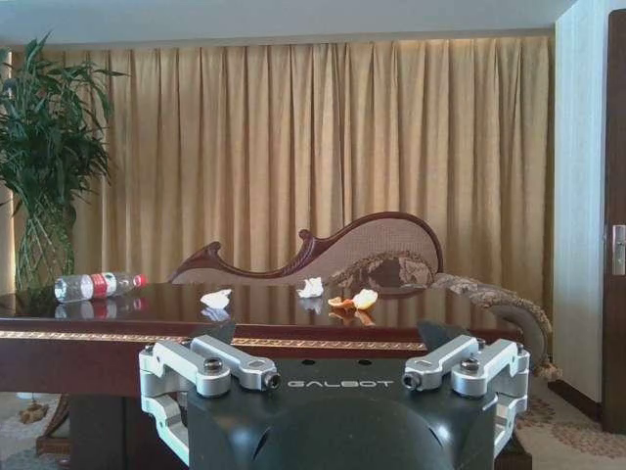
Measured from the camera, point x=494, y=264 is 2.70 m away.
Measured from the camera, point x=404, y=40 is 2.81 m away.
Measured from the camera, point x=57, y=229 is 2.32 m away.
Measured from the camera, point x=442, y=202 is 2.78 m away.
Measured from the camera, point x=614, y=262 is 1.81 m away.
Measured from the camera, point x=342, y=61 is 2.83 m away.
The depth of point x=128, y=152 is 2.93 m.
